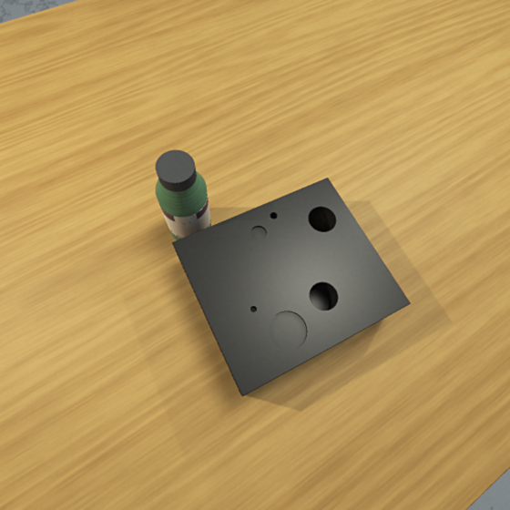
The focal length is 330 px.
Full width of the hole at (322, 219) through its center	27 millimetres
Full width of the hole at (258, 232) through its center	14 millimetres
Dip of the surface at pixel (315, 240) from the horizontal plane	0 degrees
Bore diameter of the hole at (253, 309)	6 millimetres
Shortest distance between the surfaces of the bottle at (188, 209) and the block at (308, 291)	9 millimetres
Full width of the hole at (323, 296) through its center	26 millimetres
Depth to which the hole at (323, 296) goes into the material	29 millimetres
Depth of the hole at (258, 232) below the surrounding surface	3 millimetres
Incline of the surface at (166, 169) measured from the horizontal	0 degrees
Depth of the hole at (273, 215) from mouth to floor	11 millimetres
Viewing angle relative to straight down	21 degrees
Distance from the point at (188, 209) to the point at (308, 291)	124 millimetres
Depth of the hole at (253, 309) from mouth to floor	7 millimetres
